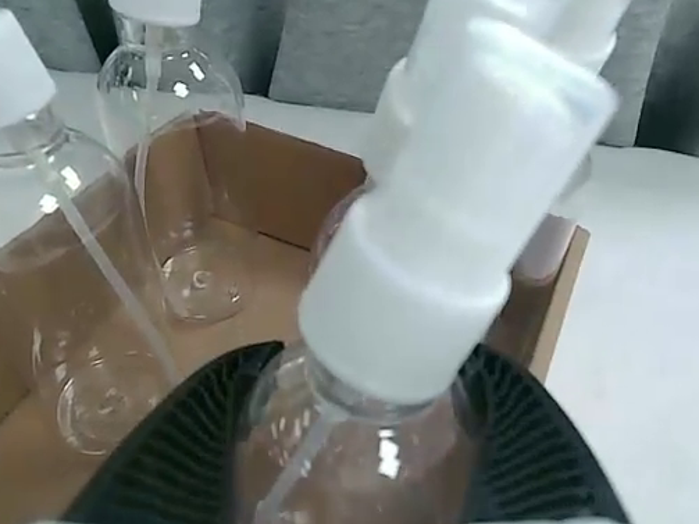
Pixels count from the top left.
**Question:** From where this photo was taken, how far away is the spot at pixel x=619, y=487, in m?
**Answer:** 0.191 meters

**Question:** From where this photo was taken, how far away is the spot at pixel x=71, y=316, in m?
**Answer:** 0.156 meters

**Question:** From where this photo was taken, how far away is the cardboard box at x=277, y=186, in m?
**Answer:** 0.248 meters

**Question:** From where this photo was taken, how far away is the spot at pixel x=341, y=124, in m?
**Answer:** 0.336 meters

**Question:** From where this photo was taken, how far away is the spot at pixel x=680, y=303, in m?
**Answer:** 0.249 meters

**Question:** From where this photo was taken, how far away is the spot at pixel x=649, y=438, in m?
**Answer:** 0.204 meters

